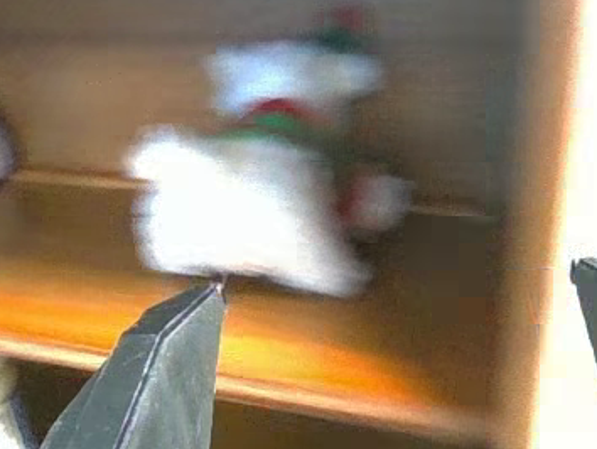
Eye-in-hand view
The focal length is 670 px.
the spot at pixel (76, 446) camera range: 8 centimeters
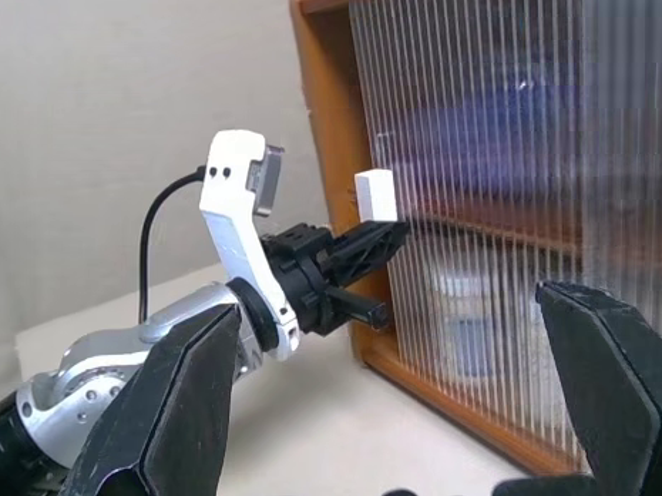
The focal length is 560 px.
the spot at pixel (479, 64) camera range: 26 centimeters
